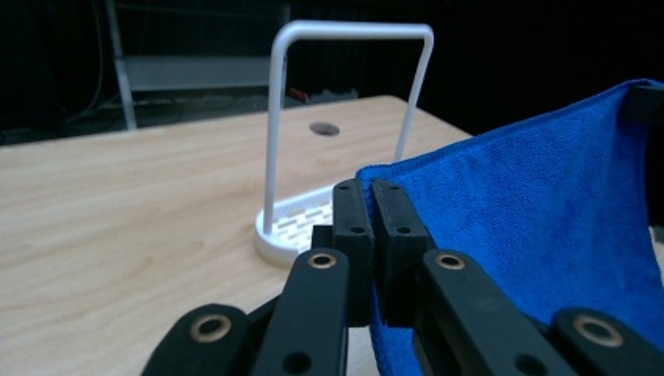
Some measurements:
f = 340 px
How much distance separates the camera from the spot at pixel (412, 287)? Measure in cm. A rough figure will do. Number only.

8

Let me know the depth of the spot at pixel (97, 157). Measure in cm. A rough figure will do. Number only.

39

Which is closer to the camera if you compare the spot at pixel (32, 72) and the spot at pixel (212, 292)?

spot at pixel (212, 292)

Camera distance of the spot at pixel (202, 63)? Measure in cm. A rough figure will do. Number only.

158

